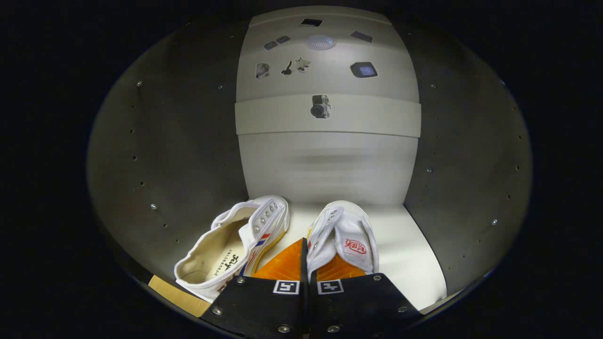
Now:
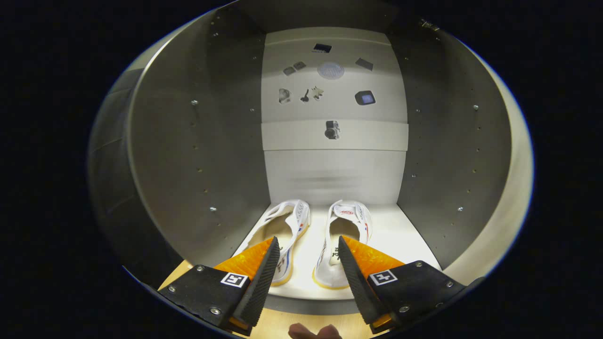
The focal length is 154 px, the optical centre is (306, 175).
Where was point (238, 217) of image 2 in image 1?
[197, 216]
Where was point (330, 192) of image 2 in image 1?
[318, 186]
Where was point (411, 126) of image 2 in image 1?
[424, 107]
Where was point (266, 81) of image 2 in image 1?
[244, 58]
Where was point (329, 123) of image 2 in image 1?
[316, 98]
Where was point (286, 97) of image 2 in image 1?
[264, 71]
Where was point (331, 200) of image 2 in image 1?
[320, 196]
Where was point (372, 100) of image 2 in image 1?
[373, 73]
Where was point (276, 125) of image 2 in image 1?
[252, 104]
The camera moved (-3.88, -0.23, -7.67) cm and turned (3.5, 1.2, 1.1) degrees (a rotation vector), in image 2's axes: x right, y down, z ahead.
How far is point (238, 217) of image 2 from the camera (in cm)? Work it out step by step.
Same point in image 1: (197, 216)
Lens distortion: too large to triangulate
Estimated depth ≈ 24.0 cm
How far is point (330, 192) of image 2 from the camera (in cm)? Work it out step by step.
Same point in image 1: (318, 186)
Lens distortion: small
With the camera's turn undone = (318, 186) rotated by (-3.5, -1.2, -1.1) degrees = (315, 195)
Shift in x = 315 − 330 = -15 px
Pixels from centre = 315 − 306 = 9 px
Depth = (focal length × move right − pixels from centre × move ahead) ÷ shift = (154 × (-3.88) − 9 × (-7.67)) ÷ (-15) = (-597.52 − (-69.03)) ÷ (-15) = -528.49 ÷ (-15) = 35.2 cm
